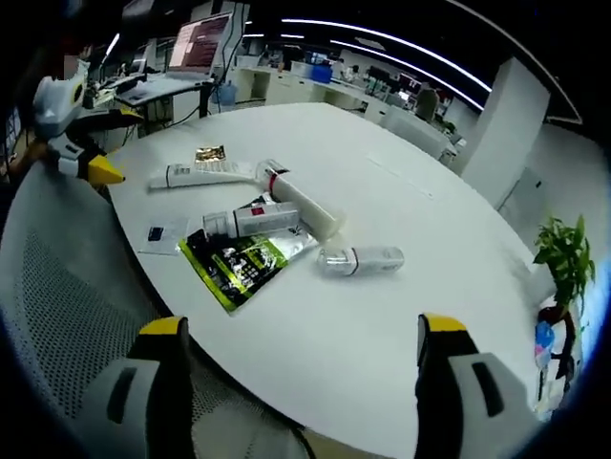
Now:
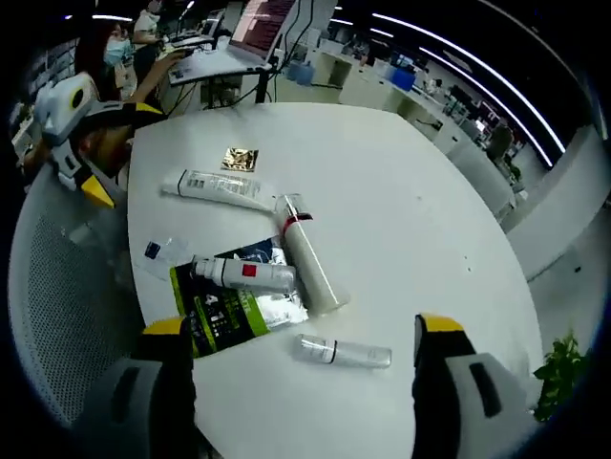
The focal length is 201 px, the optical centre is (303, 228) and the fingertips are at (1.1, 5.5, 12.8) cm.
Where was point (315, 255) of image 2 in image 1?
[305, 192]
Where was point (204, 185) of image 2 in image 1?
[190, 170]
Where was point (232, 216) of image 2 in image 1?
[220, 191]
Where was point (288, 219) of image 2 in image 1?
[271, 177]
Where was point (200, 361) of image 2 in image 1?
[240, 310]
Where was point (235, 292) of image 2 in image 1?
[249, 238]
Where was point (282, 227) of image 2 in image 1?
[267, 187]
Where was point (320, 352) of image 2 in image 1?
[344, 263]
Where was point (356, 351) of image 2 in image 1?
[373, 254]
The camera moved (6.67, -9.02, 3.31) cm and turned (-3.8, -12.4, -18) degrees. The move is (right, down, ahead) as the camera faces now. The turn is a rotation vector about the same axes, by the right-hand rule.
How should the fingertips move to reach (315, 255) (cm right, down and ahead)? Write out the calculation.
In image 1: (305, 192)
Lens distortion: small
Without the rotation = (305, 192) rotated by (3.8, 12.4, 18) degrees = (363, 186)
Shift in y = 186 - 255 = -69 px
Pixels from centre = 186 - 228 = -42 px
Depth = (focal length * move down - pixels from centre * move ahead) / shift = (201 * (-9.02) - (-42) * 3.31) / (-69) = (-1813.02 - (-139.02)) / (-69) = -1674 / (-69) = 24.3 cm
Right of the camera = (x - centre x) * depth / focal length = (315 - 303) * 24.3 / 201 = 1.5 cm
Down from the camera = (y - centre y) * depth / focal length = (255 - 228) * 24.3 / 201 = 3.3 cm
Offset = (right, down, depth) - fingertips = (1.5, 3.3, 24.3) - (1.1, 5.5, 12.8) = (0.4, -2.2, 11.5) cm
Is that point where the fingertips would close? no
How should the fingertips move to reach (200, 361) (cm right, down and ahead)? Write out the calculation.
In image 1: (240, 310)
Lens distortion: too large to triangulate
Depth ≈ 16.5 cm
Right of the camera ≈ -11.5 cm
Down from the camera ≈ 14.8 cm
Offset = (right, down, depth) - fingertips = (-11.5, 14.8, 16.5) - (1.1, 5.5, 12.8) = (-12.6, 9.3, 3.7) cm
Is that point where the fingertips would close? no
